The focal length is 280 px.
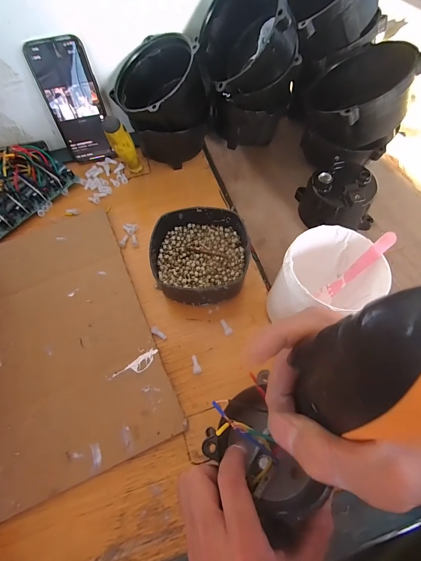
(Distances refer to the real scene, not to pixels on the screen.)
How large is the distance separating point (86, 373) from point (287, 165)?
0.44 m

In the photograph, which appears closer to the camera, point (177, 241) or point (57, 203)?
point (177, 241)

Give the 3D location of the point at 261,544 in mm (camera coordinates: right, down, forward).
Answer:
(35, 180, 190)

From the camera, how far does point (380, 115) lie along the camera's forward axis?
342 millimetres

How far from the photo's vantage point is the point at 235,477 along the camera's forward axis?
0.20 metres

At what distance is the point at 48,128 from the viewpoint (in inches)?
18.86

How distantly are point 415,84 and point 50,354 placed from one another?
4.996 ft

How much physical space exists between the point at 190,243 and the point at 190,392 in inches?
7.28

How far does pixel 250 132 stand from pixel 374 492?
0.46 m

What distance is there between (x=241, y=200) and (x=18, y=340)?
36.2 centimetres

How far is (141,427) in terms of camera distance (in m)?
0.29

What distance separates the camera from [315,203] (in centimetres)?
38.1

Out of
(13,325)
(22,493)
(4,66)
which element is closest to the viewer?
(22,493)

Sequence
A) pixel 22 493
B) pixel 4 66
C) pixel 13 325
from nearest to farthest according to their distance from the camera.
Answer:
1. pixel 22 493
2. pixel 13 325
3. pixel 4 66

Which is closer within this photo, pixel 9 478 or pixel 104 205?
pixel 9 478

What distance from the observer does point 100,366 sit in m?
0.32

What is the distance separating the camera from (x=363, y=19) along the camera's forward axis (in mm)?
376

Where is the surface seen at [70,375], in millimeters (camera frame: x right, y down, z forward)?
(-159, 108, 318)

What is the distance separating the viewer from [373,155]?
1.264 ft

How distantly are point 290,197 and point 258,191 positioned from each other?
0.05m

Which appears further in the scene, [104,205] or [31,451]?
[104,205]

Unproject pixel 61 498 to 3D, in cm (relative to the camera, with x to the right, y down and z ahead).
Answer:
(-14.5, 21.2, 27.1)

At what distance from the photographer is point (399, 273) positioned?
14.26 inches
